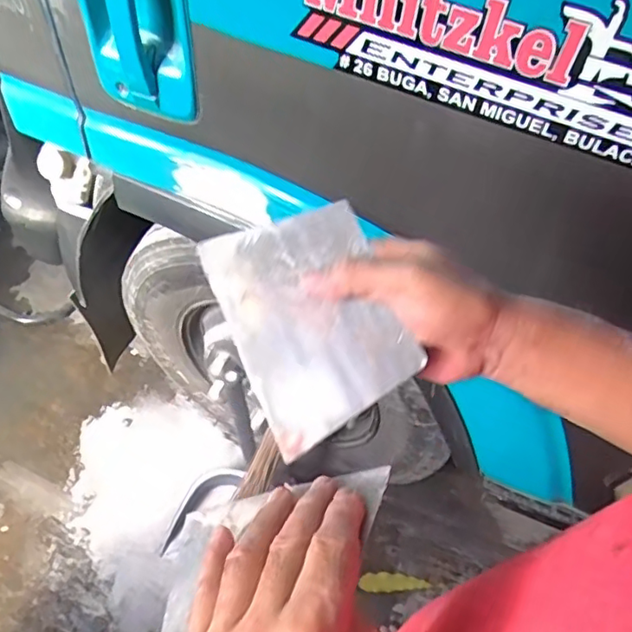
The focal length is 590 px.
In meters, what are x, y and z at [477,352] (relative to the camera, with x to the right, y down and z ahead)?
(0.095, 0.022, 0.347)

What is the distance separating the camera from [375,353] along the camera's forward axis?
343mm

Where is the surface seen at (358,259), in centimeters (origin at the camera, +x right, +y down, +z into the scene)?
(2.6, -3.4, 35.0)

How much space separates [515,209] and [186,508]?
1161 mm

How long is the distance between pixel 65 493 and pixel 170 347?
0.508 metres

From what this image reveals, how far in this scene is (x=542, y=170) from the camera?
0.546 meters

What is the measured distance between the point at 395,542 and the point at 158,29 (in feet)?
4.016

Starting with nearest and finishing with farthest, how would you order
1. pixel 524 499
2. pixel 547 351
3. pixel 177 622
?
pixel 177 622 < pixel 547 351 < pixel 524 499

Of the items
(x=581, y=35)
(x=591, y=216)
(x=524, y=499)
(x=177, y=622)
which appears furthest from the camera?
(x=524, y=499)

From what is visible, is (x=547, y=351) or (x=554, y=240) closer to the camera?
(x=547, y=351)

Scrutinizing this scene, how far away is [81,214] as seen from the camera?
1.099 m

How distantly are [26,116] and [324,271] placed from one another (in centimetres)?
75.6

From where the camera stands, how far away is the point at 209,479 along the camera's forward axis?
58.02 inches

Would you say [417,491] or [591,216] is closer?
[591,216]

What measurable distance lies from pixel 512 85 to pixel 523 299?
0.243 metres

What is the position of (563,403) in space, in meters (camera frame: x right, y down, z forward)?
(0.155, 0.055, 0.369)

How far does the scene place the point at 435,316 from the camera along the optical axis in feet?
1.071

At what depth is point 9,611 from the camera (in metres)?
1.354

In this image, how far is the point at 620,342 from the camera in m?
0.358

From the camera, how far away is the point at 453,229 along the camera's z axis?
66.0cm

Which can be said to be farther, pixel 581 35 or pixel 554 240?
pixel 554 240

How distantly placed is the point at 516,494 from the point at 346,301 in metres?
0.808

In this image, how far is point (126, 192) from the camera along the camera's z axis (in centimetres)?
88.9
